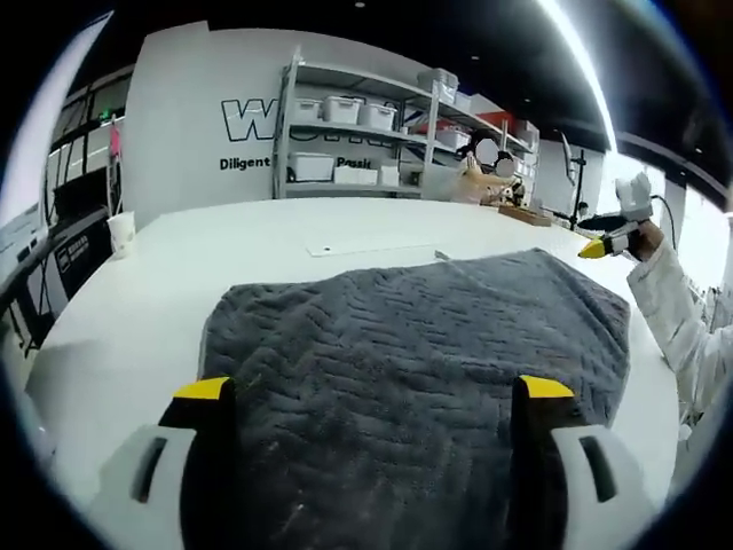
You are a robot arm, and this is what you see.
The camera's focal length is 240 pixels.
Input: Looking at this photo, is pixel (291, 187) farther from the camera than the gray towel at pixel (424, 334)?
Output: yes
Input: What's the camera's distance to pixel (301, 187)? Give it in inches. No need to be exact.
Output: 79 in
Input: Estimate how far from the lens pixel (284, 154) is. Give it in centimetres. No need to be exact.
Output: 169 cm
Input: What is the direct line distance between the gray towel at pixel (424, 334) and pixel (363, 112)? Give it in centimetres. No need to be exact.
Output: 234 cm
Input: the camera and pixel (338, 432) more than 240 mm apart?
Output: no
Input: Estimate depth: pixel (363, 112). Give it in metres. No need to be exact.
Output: 1.92 m
